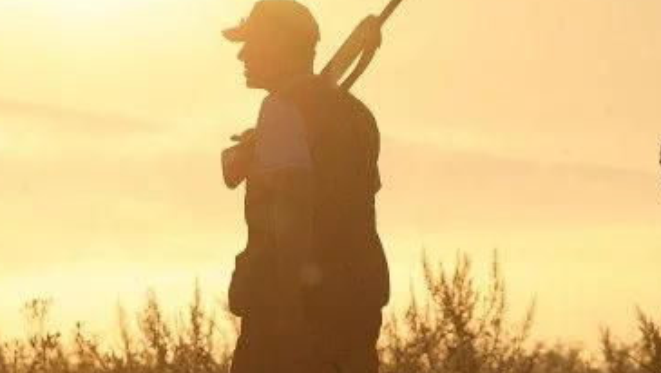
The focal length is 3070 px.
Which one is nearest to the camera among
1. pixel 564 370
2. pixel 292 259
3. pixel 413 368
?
pixel 292 259

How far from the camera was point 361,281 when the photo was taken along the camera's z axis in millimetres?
12082

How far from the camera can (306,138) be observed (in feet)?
39.0

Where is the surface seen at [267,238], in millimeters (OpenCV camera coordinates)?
(-246, 200, 11922)

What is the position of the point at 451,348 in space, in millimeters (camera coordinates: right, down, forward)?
(909, 1214, 22984)

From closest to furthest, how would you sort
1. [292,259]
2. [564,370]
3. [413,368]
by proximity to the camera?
[292,259], [413,368], [564,370]

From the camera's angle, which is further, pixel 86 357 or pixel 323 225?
pixel 86 357

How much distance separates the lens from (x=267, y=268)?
11881 millimetres

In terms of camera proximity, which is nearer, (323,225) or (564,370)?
(323,225)

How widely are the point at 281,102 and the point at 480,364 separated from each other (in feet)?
36.9

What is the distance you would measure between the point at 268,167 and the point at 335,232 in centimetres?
50

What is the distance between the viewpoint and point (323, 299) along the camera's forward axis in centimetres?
1188

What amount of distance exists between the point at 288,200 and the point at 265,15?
3.91 feet

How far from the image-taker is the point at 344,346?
1195 cm

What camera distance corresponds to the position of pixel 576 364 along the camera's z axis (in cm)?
4115

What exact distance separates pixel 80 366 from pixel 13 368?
39.1 inches

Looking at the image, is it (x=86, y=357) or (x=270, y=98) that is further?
(x=86, y=357)

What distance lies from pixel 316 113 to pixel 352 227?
0.48m

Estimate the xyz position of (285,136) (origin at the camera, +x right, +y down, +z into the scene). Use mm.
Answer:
(-173, -191, 11762)

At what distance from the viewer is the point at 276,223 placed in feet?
38.0

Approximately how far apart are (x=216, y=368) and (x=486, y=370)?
2.60m

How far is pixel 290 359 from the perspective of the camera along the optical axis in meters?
11.8

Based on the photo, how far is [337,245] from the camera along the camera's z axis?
12053 millimetres
